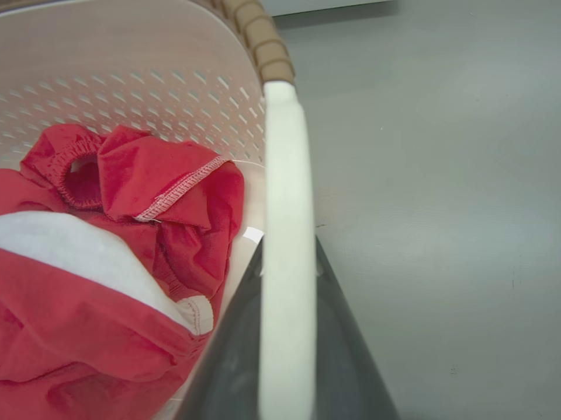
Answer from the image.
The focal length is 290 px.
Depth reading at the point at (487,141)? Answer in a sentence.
The camera is separated from the point at (487,141) by 20.7 centimeters.

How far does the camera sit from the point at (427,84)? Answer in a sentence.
The camera is separated from the point at (427,84) by 22.3 centimeters.

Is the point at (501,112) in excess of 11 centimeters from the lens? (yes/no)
Yes

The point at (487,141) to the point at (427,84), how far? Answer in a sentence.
A straight line from the point at (487,141) to the point at (427,84) would be 6.3 centimeters long.

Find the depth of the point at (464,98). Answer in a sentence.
The depth at the point at (464,98) is 22.2 centimeters.

